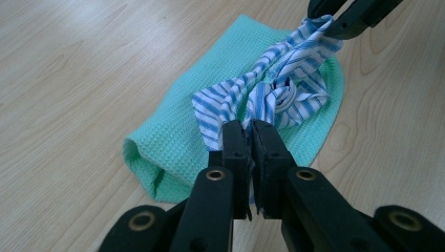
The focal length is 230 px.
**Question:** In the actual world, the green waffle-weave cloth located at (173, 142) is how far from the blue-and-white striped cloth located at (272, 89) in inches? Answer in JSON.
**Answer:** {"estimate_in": 3.0}

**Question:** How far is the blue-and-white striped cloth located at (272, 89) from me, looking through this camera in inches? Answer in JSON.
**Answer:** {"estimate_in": 6.2}

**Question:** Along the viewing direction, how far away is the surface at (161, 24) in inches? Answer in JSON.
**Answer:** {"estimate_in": 9.9}

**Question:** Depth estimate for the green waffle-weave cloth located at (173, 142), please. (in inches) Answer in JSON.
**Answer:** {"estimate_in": 6.0}

